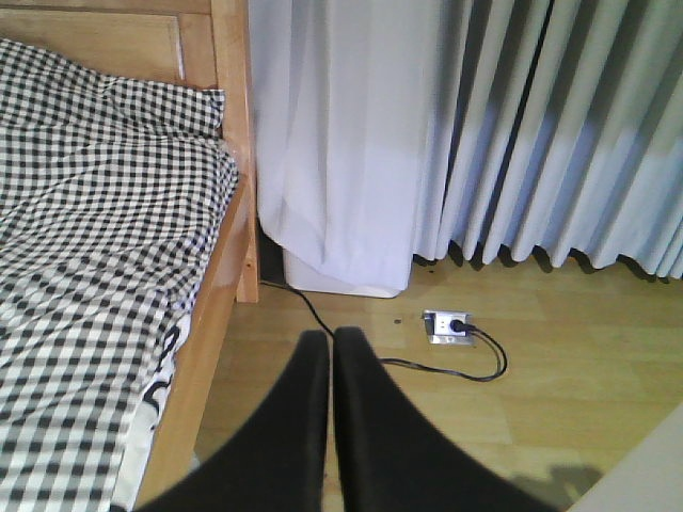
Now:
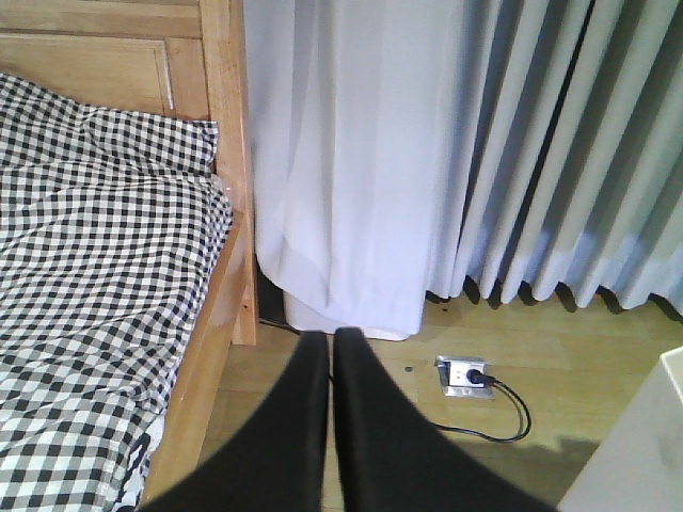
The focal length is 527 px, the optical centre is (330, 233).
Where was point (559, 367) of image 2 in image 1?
[535, 319]
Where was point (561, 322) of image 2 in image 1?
[538, 281]
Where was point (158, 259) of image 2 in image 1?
[177, 203]
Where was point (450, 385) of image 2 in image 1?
[435, 334]
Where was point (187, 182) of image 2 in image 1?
[198, 142]
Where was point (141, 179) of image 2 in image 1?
[158, 138]
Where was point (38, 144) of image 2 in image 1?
[68, 107]
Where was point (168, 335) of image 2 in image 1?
[188, 261]
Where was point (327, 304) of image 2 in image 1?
[323, 261]
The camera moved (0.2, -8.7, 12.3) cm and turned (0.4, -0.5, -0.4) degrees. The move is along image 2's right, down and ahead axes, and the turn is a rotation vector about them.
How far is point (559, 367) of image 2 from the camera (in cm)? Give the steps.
In image 1: (535, 319)
Lens distortion: small
Corrected for the turn = (535, 319) rotated by (-0.4, 0.5, 0.4) degrees = (540, 325)
Disparity in y = 325 - 367 = -42 px
Pixels from centre = 325 - 233 = 92 px
Depth = (focal length * move down - pixels from centre * move ahead) / disparity = (527 * (-8.7) - 92 * 12.3) / (-42) = (-4584.9 - 1131.6) / (-42) = -5716.5 / (-42) = 136.1 cm
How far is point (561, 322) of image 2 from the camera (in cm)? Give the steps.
In image 1: (538, 281)
Lens distortion: small
Corrected for the turn = (538, 281) rotated by (-0.4, 0.5, 0.4) degrees = (543, 286)
Disparity in y = 286 - 322 = -36 px
Pixels from centre = 286 - 233 = 53 px
Depth = (focal length * move down - pixels from centre * move ahead) / disparity = (527 * (-8.7) - 53 * 12.3) / (-36) = (-4584.9 - 651.9) / (-36) = -5236.8 / (-36) = 145.5 cm
